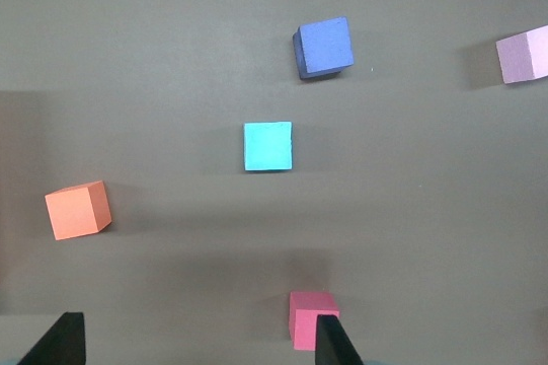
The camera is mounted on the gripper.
> I need to line up with the blue block at (321, 43). How far sideways?
(A) left by 126 millimetres
(B) right by 126 millimetres
(B) right by 126 millimetres
> Does the TCP fall short of the blue block at (321, 43) after 180 millimetres along its heading?
(A) Yes
(B) No
(A) Yes
